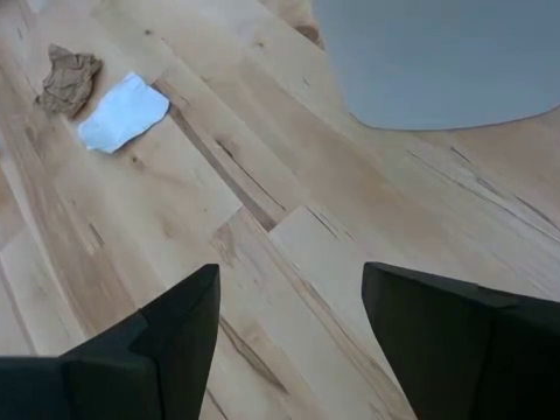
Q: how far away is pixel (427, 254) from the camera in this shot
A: 10 in
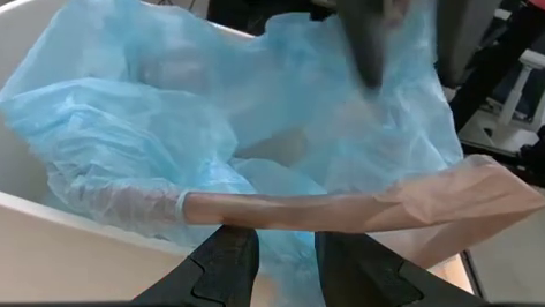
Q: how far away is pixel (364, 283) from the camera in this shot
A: 3 in
